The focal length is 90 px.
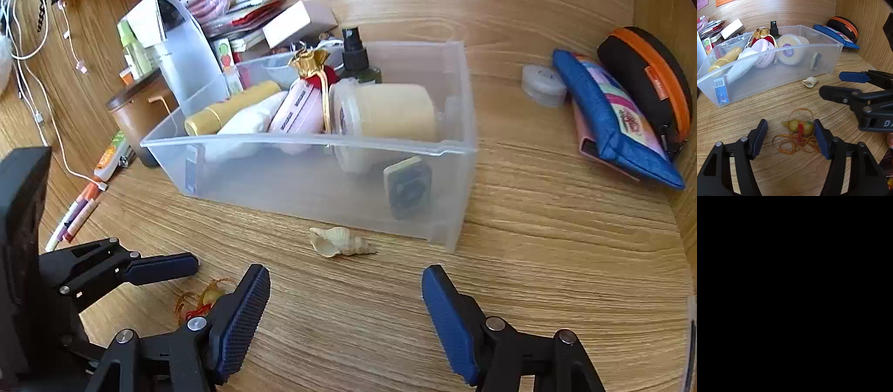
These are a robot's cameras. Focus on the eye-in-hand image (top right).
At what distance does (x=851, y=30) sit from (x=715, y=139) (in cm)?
48.6

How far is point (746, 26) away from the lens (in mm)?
206

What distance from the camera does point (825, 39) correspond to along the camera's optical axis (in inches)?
6.44

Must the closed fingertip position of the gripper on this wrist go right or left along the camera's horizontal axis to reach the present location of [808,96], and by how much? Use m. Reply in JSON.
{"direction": "right", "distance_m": 0.031}

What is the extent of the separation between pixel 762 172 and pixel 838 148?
97 mm

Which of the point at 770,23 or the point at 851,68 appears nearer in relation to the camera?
the point at 770,23

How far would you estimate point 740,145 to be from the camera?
64 mm

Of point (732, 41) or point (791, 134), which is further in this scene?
point (732, 41)

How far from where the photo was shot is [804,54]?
0.12 metres

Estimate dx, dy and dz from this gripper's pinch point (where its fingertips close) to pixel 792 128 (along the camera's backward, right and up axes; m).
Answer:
(0.015, 0.004, -0.004)

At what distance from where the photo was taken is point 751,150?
0.07m

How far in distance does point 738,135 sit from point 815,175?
0.12m

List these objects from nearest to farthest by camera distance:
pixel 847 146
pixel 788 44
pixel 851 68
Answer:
pixel 847 146
pixel 788 44
pixel 851 68

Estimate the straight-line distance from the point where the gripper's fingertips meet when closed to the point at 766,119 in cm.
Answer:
3.6

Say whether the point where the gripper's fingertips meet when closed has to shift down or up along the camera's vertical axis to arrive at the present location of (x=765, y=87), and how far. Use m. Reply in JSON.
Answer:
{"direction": "up", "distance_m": 0.053}

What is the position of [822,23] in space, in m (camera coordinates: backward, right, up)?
(-0.319, 0.133, 0.346)

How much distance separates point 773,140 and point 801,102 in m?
0.07

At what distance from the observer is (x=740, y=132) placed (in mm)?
113

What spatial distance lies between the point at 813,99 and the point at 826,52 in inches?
3.31

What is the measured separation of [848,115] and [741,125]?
0.18 metres

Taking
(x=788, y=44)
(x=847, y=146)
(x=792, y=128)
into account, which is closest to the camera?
(x=847, y=146)

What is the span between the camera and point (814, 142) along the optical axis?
0.369 ft

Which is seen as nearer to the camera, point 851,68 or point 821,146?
point 821,146

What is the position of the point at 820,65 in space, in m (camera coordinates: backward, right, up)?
(-0.161, 0.047, 0.061)

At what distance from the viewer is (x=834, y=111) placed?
0.14 meters

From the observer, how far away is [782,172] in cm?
8.9

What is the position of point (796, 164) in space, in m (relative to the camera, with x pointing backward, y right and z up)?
(-0.096, 0.003, -0.084)
